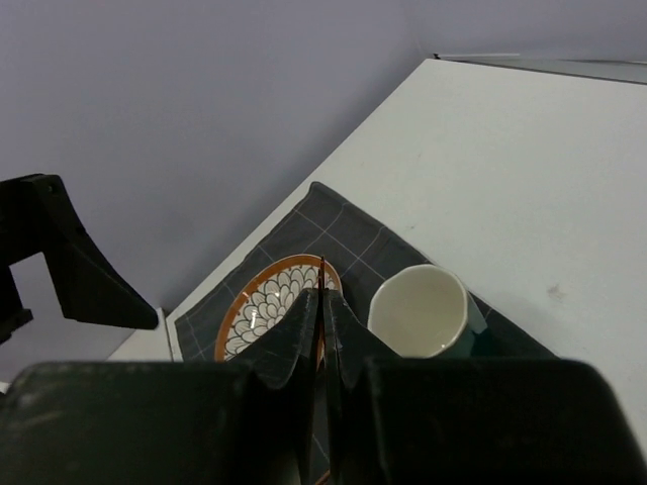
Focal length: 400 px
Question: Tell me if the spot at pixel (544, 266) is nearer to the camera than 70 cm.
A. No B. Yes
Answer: B

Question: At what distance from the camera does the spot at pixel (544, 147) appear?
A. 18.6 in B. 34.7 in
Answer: A

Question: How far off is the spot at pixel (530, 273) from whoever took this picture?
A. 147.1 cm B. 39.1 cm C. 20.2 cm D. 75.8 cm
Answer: B

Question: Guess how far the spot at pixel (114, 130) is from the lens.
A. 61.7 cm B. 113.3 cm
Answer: A

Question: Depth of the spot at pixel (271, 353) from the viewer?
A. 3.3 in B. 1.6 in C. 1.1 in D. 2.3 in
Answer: A

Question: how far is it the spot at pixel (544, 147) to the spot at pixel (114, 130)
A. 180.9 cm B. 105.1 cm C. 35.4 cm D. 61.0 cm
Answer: D

